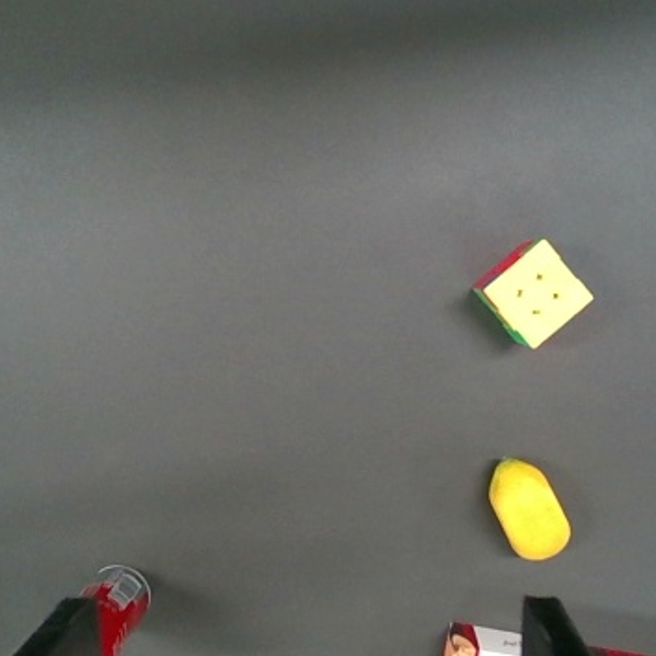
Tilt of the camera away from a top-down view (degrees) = 5
